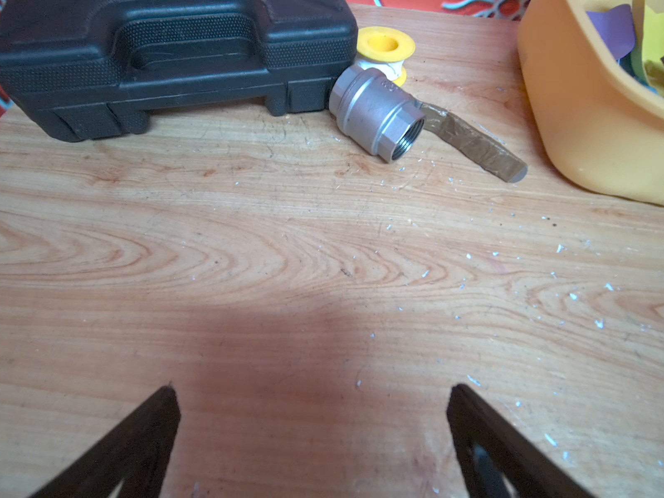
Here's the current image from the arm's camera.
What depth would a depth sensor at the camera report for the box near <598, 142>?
18.9 centimeters
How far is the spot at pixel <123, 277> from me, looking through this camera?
15.6 centimeters
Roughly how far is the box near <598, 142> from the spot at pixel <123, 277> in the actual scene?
30.4 centimeters
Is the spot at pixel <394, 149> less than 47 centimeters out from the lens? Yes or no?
Yes
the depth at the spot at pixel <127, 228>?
17.0 centimeters
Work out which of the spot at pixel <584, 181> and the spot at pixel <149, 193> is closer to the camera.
The spot at pixel <149, 193>
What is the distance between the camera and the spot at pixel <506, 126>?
25.1 centimeters
